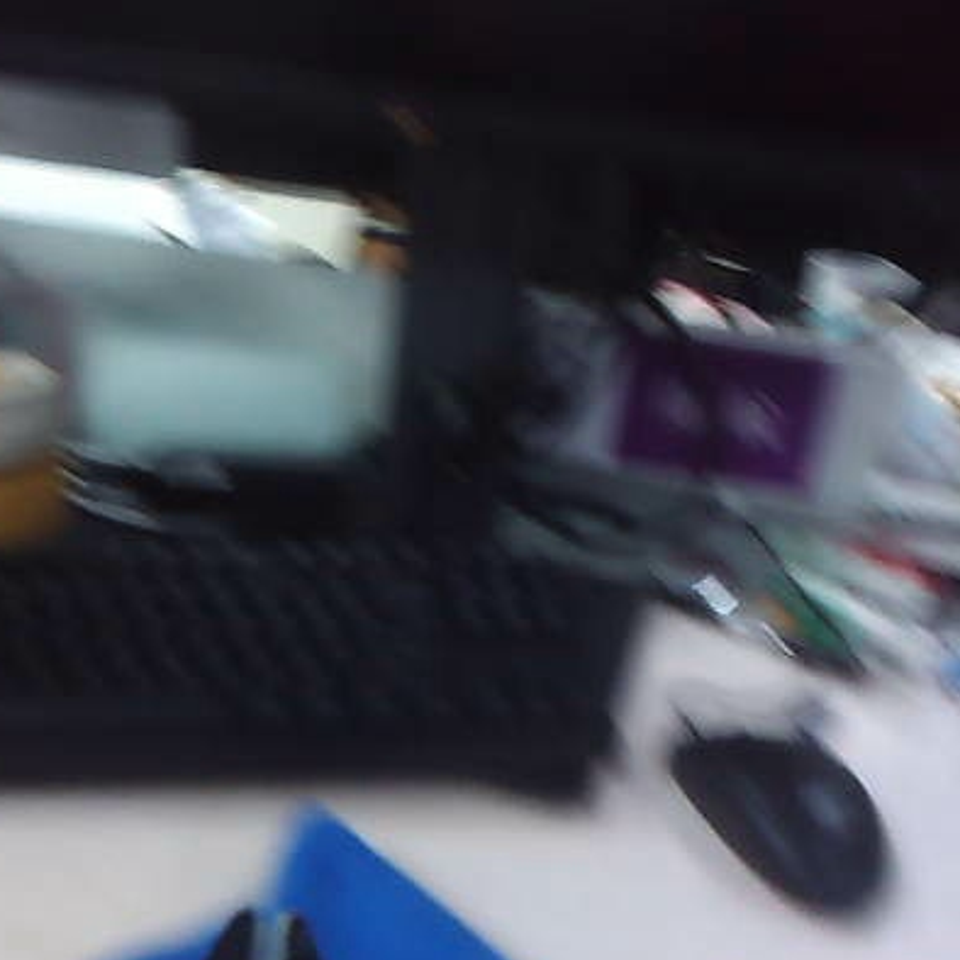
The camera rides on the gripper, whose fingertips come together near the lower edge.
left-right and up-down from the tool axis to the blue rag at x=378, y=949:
0.8 cm to the right and 23.8 cm down
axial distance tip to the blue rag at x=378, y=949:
18.6 cm
